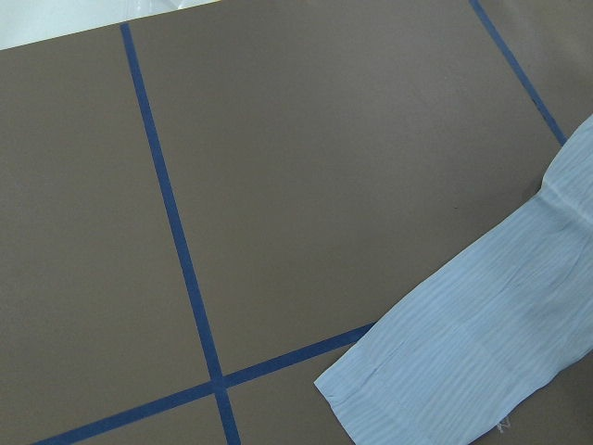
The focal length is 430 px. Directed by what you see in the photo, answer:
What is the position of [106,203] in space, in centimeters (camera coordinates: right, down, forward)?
(-17.8, -2.0, 40.3)

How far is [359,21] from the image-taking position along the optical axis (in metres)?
0.495

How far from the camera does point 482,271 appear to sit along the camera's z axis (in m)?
0.395

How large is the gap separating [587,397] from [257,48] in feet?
1.513

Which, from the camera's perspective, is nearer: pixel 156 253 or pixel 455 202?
pixel 156 253

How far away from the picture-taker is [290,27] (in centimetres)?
48.8

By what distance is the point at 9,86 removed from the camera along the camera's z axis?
44.4 cm

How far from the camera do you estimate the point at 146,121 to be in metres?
0.436

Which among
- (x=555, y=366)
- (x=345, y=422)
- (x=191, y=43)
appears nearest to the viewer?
(x=345, y=422)

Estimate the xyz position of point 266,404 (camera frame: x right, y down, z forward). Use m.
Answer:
(-0.025, 0.145, 0.348)

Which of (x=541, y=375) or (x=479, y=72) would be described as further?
(x=479, y=72)

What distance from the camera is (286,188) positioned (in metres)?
0.417

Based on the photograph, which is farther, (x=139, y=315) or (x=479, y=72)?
(x=479, y=72)

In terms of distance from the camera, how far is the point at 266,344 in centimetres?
36.5

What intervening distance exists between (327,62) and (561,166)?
10.49 inches

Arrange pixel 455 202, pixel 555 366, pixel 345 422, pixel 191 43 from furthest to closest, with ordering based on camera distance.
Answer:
1. pixel 191 43
2. pixel 455 202
3. pixel 555 366
4. pixel 345 422

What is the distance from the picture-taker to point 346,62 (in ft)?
1.553

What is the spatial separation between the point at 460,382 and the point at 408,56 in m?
0.342

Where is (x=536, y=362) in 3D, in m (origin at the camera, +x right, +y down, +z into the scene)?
(0.204, 0.118, 0.368)

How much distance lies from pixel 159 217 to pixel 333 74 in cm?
23.8

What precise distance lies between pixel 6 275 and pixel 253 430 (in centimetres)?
25.1

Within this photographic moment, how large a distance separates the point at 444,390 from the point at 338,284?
4.84 inches

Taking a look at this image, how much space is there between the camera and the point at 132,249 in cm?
38.8
